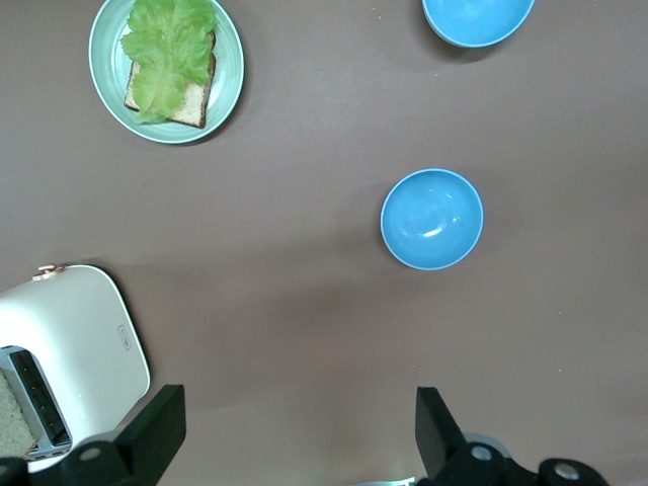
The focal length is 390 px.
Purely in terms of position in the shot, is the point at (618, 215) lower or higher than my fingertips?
higher
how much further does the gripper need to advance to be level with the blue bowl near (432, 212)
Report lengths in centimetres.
39.2 cm
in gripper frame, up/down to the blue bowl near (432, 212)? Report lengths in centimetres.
7.7 cm up
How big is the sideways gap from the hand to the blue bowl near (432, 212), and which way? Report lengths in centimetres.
15.7 cm to the right
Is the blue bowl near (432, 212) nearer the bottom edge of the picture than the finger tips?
no
